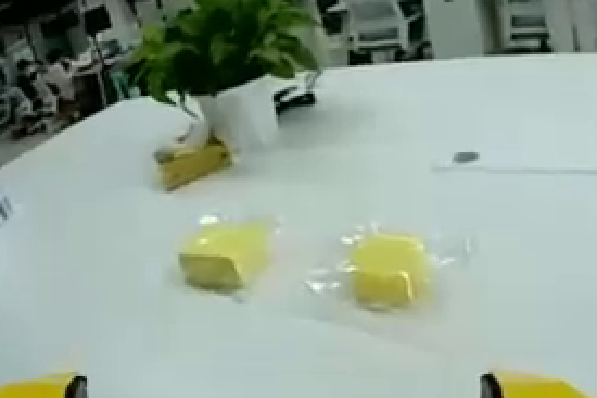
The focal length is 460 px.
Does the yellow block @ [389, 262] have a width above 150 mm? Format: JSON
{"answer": false}
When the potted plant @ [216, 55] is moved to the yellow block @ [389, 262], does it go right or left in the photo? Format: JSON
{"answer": "right"}
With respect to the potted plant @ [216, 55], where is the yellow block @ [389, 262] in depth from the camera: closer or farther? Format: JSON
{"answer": "closer"}
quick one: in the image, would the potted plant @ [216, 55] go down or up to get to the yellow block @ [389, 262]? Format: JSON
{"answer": "down"}
